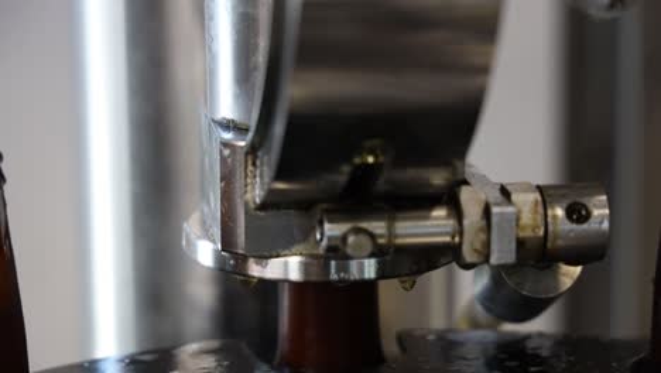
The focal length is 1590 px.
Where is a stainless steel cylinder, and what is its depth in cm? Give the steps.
Position in the image: (393, 229)
Edge pixels: (318, 229), (459, 229)
Size in the image = 459 - 318 = 141 px
Actual size: about 3.9 cm
Depth = focal length * actual size / size in the image = 1590 * 3.9 / 141 = 44.0 cm
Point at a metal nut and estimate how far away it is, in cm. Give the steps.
Position in the image: (473, 226)
Edge pixels: (469, 185), (475, 263)
Size in the image = sqrt((475 - 469)^2 + (263 - 185)^2) = 78 px
Actual size: about 2.2 cm
Depth = focal length * actual size / size in the image = 1590 * 2.2 / 78 = 44.8 cm
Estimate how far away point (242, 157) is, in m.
0.447
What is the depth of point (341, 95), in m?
0.408
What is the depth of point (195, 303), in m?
0.613
